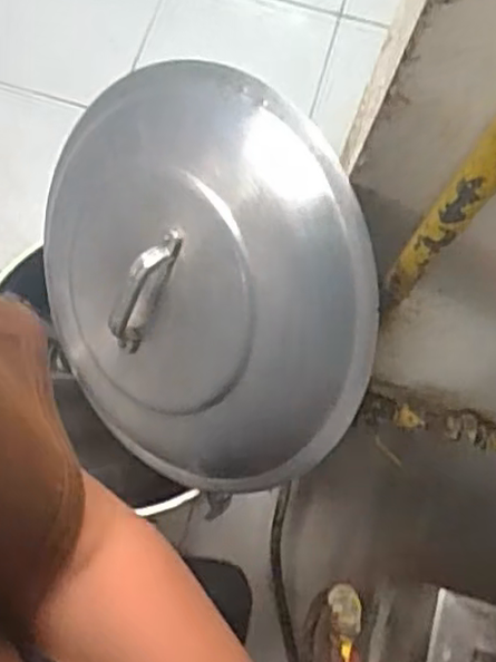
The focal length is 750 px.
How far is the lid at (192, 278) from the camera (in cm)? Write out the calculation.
Endpoints: (211, 61), (211, 492)
Physical span ≈ 40.3 cm
Apparent span = 492 - 61 = 431 px
Distance from the camera = focal length × physical span / apparent span = 750 × 40.3 / 431 = 70.1 cm
